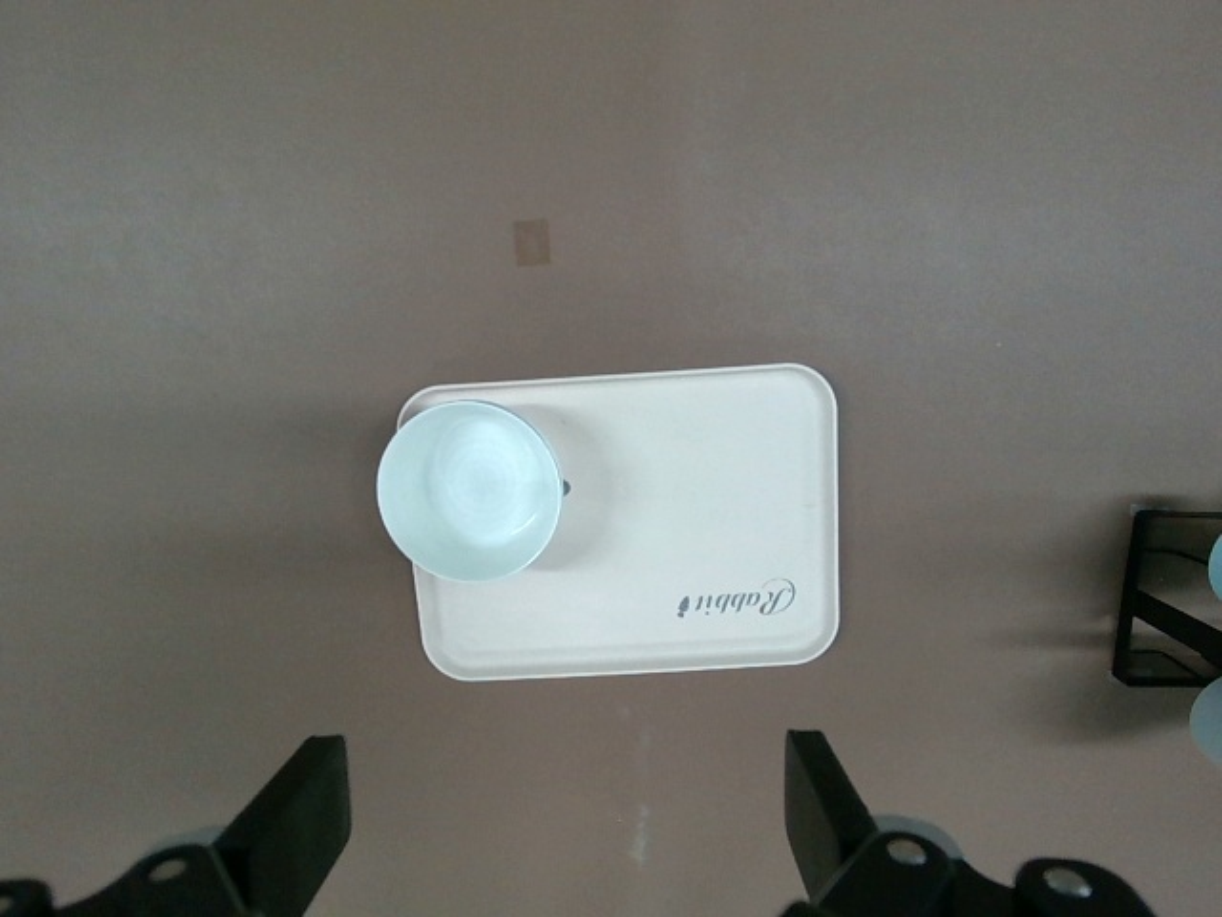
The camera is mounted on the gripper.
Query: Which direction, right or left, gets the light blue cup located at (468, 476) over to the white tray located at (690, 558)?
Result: right
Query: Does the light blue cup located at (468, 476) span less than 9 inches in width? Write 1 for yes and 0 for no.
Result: 1
